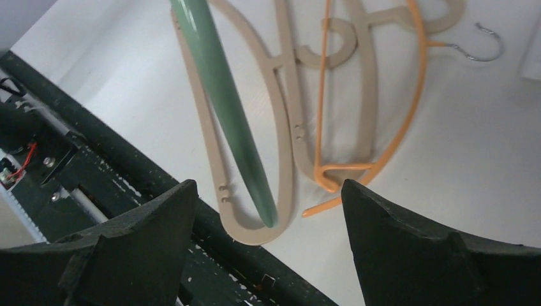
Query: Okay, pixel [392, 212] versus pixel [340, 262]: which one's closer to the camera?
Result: Pixel [392, 212]
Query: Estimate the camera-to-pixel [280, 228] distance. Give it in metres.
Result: 0.283 m
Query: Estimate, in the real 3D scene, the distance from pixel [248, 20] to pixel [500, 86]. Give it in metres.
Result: 0.326 m
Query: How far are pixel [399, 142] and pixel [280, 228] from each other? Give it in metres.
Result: 0.149 m
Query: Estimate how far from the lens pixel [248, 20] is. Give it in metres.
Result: 0.405 m
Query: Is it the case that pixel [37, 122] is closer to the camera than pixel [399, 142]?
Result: No
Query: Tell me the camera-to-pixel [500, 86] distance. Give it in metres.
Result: 0.287 m
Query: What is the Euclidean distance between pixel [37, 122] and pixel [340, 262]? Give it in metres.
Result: 0.475 m
